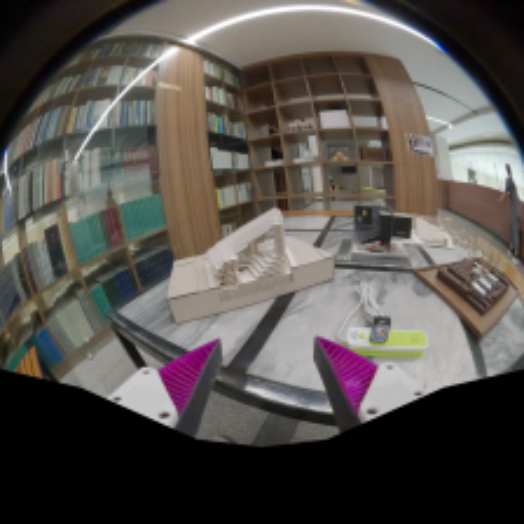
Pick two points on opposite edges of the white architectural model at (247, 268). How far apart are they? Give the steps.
True size: about 21.7 cm
Endpoints: (236, 233), (258, 300)
Apparent size = sqrt((258 - 236)^2 + (300 - 233)^2) = 71 px
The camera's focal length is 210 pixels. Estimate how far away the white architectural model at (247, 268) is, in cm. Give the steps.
Depth = focal length * true size / apparent size = 210 * 21.7 / 71 = 64.2 cm
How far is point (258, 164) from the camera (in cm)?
329.1
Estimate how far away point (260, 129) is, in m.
3.343
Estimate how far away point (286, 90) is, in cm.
258.5
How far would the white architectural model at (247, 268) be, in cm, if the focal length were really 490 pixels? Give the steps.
Depth = focal length * true size / apparent size = 490 * 21.7 / 71 = 149.8 cm
